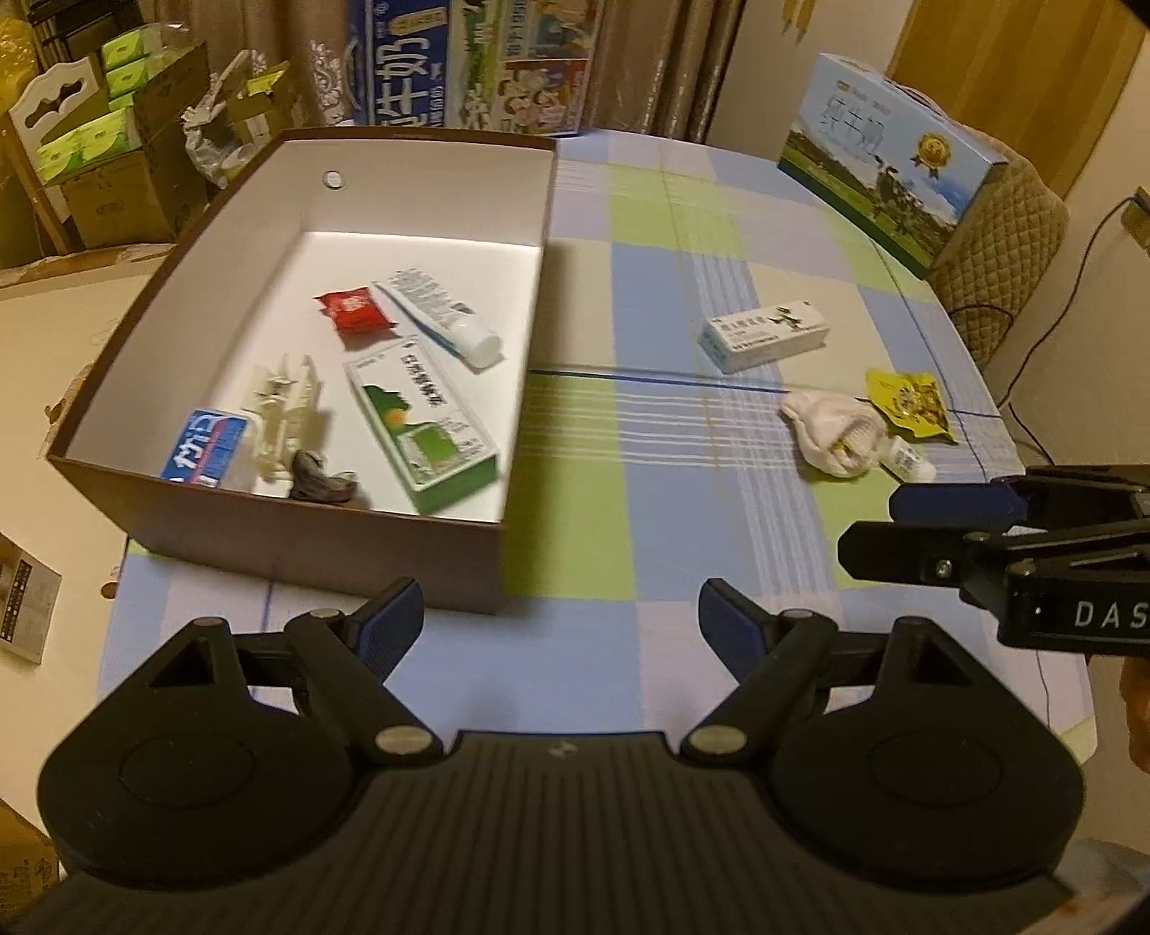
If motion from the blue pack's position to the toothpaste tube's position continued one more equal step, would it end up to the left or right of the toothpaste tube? Right
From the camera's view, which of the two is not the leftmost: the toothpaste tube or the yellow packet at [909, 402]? The yellow packet
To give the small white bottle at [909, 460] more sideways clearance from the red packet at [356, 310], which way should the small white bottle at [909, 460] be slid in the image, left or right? Right
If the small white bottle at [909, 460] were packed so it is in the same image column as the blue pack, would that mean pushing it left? Yes
